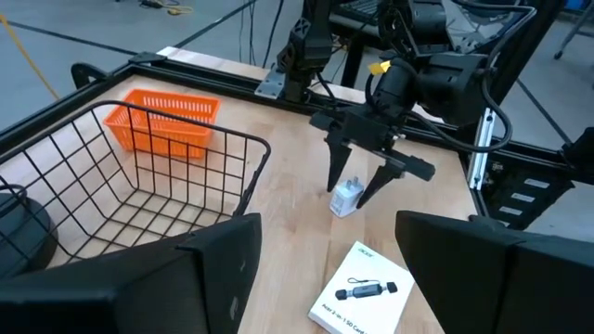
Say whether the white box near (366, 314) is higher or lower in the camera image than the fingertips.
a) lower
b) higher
a) lower
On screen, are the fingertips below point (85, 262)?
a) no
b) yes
a) no
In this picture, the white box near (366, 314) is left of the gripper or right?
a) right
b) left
a) right
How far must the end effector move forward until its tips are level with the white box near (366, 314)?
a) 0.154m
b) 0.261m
a) 0.154m
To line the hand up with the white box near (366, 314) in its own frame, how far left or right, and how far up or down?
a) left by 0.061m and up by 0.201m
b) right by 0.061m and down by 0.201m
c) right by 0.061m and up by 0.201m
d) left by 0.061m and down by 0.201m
b) right by 0.061m and down by 0.201m
